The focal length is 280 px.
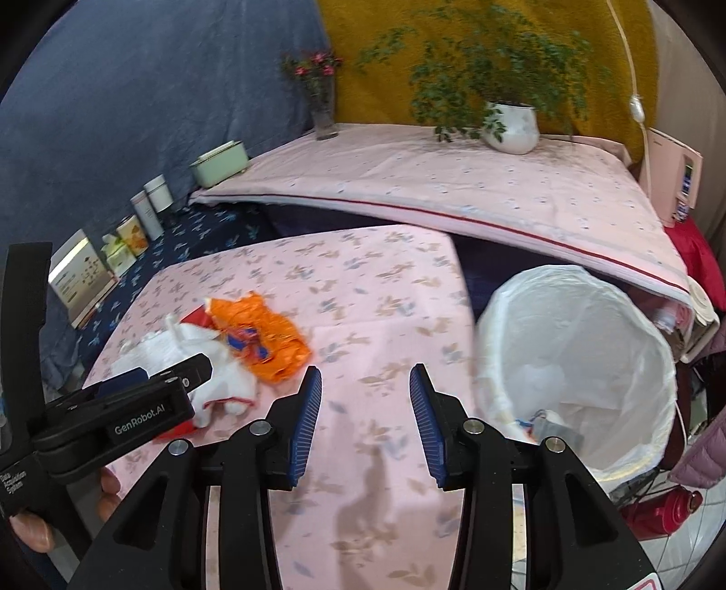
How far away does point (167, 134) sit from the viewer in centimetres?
68.7

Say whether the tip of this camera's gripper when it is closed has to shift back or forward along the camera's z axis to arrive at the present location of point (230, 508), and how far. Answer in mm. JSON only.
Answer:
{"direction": "back", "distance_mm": 83}

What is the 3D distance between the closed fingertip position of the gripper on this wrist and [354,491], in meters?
0.128

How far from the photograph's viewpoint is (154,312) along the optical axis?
43.6cm

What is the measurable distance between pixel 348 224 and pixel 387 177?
4.97 inches

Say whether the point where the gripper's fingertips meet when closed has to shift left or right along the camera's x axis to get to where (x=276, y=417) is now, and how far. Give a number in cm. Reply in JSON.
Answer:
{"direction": "left", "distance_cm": 3.1}

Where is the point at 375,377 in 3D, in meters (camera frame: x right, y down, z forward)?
(0.010, 0.069, 0.265)

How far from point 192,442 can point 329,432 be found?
15.8 centimetres

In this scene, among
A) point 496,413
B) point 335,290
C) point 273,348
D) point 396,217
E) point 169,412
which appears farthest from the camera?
point 396,217

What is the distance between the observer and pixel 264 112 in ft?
3.086

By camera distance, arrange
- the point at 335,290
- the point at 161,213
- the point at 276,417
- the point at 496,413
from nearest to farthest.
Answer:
1. the point at 276,417
2. the point at 496,413
3. the point at 335,290
4. the point at 161,213

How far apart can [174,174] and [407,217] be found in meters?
0.927

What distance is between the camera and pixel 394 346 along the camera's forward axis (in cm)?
28.7

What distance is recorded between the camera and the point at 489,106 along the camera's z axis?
0.525 m

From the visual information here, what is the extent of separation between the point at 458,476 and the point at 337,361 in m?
0.229

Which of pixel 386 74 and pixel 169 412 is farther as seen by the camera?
pixel 386 74

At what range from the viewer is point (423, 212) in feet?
1.412

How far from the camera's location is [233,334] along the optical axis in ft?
0.951

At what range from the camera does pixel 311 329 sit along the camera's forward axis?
12.84 inches

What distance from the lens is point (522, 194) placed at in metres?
0.418

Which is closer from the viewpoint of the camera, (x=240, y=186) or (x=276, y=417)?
(x=276, y=417)

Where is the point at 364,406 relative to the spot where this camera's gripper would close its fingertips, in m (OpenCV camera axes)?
(-0.002, 0.056, 0.115)

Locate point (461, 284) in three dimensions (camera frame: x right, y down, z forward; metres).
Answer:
(0.124, -0.027, 0.345)

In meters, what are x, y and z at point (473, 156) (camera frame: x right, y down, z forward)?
(0.267, -0.367, 0.588)

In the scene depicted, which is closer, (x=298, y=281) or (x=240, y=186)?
(x=298, y=281)

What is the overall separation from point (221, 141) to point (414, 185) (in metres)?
0.894

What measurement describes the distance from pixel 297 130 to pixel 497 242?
3.782ft
